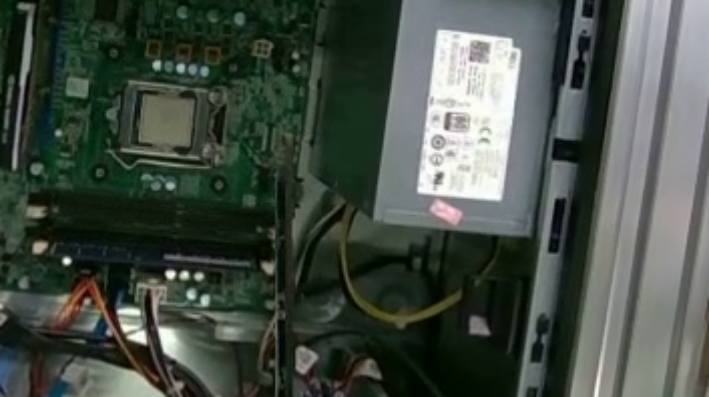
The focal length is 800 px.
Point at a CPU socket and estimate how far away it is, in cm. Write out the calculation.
Pixel: (171, 123)
Endpoints: (122, 118), (224, 128)
Apparent size = sqrt((224 - 122)^2 + (128 - 118)^2) = 102 px
Real size: about 6.4 cm
Depth = focal length * real size / apparent size = 800 * 6.4 / 102 = 50.2 cm
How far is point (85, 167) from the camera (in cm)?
49.6
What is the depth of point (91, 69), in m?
0.492
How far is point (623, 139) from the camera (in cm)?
55.7
